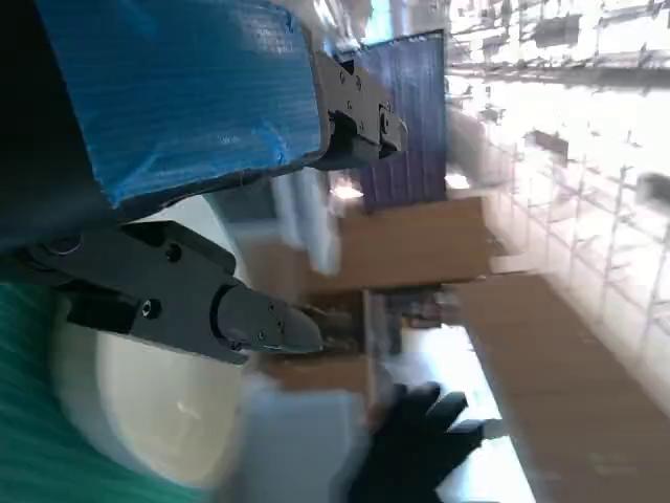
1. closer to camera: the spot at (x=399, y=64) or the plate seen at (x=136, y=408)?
The plate seen at (x=136, y=408)
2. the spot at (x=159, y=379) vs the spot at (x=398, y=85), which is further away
The spot at (x=398, y=85)
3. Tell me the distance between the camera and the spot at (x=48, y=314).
26.3cm
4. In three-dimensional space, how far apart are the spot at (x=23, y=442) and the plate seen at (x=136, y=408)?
11.7cm
